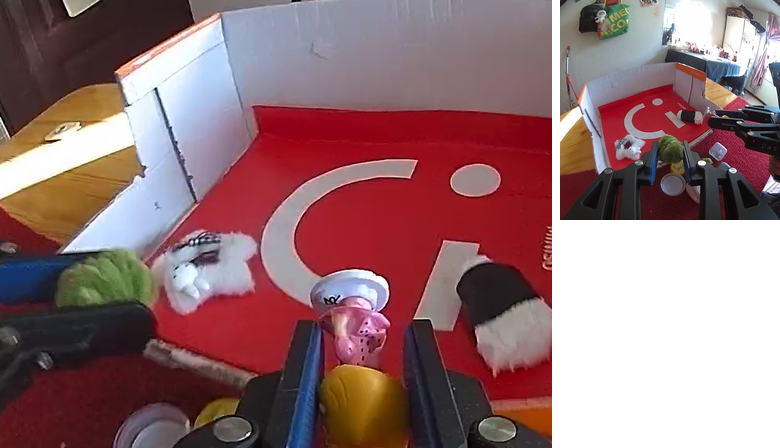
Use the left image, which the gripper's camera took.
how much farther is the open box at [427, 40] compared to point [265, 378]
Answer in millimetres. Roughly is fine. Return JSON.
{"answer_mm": 179}
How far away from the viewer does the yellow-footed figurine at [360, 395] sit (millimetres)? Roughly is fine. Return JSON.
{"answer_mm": 100}
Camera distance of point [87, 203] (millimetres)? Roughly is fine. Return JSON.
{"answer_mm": 404}
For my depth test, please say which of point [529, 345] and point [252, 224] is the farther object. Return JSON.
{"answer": "point [252, 224]"}
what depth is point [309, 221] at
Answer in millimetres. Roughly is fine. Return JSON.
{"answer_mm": 296}
